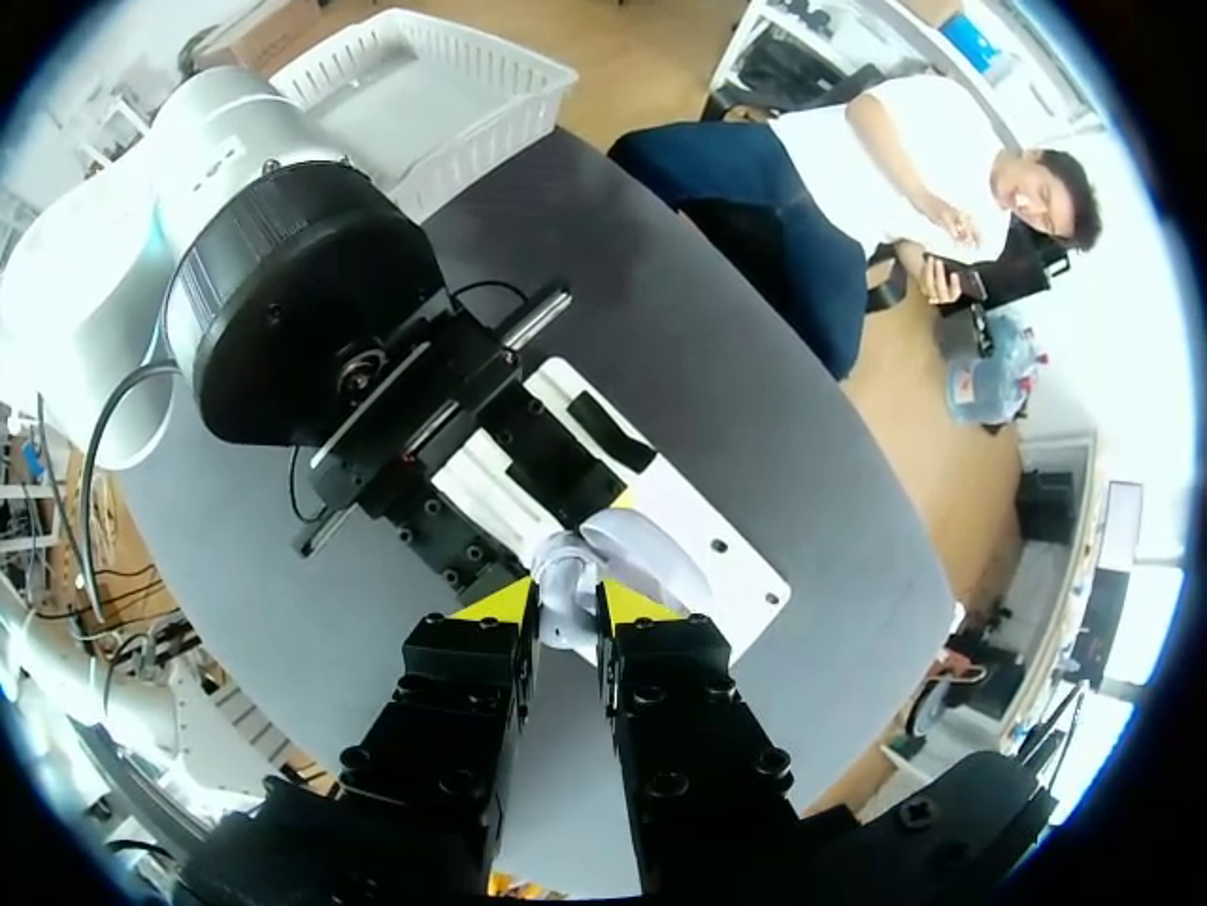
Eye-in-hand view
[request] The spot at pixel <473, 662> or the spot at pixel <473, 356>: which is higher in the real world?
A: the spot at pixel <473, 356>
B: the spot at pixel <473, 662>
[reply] B
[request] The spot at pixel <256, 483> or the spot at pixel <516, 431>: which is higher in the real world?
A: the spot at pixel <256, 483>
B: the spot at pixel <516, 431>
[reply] B
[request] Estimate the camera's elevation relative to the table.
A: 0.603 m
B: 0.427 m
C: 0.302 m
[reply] C
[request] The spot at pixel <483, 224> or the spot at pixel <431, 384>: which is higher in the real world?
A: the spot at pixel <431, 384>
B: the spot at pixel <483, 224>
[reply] A
